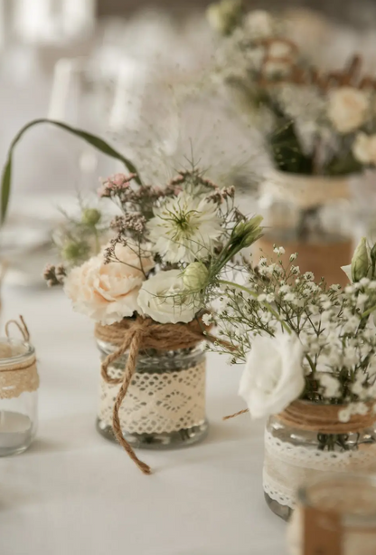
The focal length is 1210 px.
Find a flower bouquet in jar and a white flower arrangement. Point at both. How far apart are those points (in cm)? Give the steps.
Flower bouquet in jar: at (154, 301), depth ≈ 73.3 cm
White flower arrangement: at (157, 250), depth ≈ 73.8 cm
Difference across the image ≈ 3.1 cm
Depth difference = 73.8 - 73.3 = 0.5 cm
Distance = √(difference across the image² + depth difference²) = √(3.1² + 0.5²) = 3.1 cm
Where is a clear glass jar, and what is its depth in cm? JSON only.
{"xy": [309, 222], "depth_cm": 120.8}
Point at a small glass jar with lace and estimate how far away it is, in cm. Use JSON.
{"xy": [156, 397], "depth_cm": 77.6}
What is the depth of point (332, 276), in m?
1.164
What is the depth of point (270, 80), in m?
1.199
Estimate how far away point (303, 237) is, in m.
1.191
